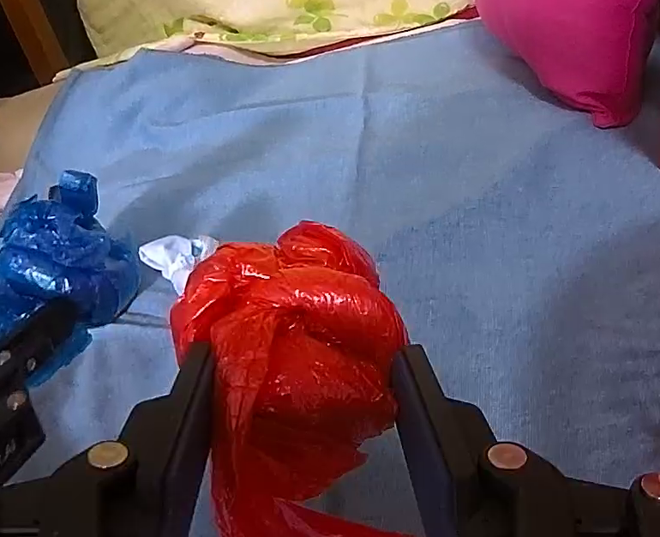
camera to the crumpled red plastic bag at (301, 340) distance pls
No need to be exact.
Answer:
112 mm
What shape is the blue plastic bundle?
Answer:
It is a roughly rounded, crumpled lump.
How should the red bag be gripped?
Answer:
Gently, to avoid tearing the plastic.
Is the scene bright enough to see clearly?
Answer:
Yes, the lighting is good enough to see the main objects clearly, though there are soft shadows.
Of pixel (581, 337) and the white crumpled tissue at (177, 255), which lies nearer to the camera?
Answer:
pixel (581, 337)
